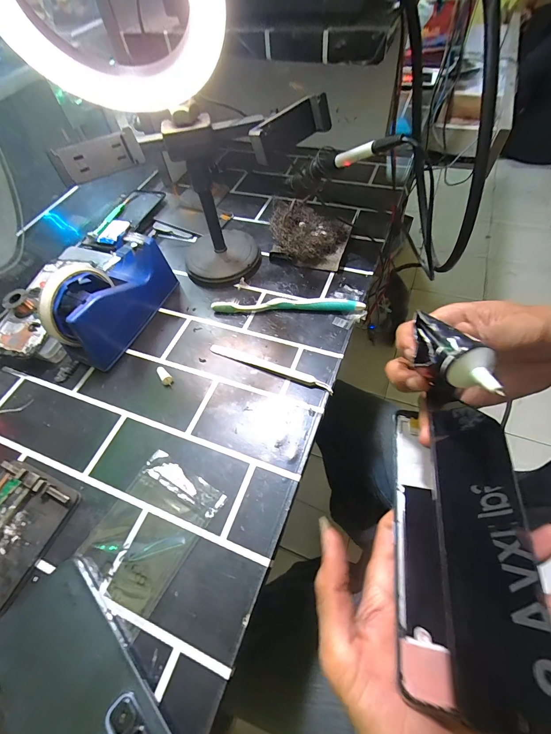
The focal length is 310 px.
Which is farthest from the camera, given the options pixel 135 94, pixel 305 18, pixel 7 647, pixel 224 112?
pixel 224 112

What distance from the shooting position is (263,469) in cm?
29.3

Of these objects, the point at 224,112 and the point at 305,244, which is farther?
the point at 224,112

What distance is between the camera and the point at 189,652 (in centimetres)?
22.7

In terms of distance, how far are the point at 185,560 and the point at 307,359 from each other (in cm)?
22.2

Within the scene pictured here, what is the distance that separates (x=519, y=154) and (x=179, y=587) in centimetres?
257.4

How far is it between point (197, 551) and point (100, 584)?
7.8 centimetres

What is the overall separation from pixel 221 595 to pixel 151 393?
0.670 feet

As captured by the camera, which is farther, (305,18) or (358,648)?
(305,18)

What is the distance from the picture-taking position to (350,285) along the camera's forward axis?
407 millimetres

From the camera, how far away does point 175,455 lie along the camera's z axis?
30.5cm

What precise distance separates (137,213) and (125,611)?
1.682ft

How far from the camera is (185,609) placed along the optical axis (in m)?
0.240

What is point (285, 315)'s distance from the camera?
0.391 m

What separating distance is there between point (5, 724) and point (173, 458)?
7.70 inches

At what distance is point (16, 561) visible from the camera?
264mm

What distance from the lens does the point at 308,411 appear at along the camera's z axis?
32.0 centimetres

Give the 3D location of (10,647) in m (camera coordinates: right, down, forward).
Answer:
(-0.196, 0.208, 0.233)

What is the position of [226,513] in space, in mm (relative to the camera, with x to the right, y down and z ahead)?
(-43, 128, 274)

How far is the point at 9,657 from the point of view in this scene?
230 mm

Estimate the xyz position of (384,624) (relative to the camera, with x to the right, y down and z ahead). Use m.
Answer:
(0.062, 0.146, 0.178)

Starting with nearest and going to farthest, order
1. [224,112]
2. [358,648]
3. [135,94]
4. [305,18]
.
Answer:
[358,648] → [135,94] → [305,18] → [224,112]
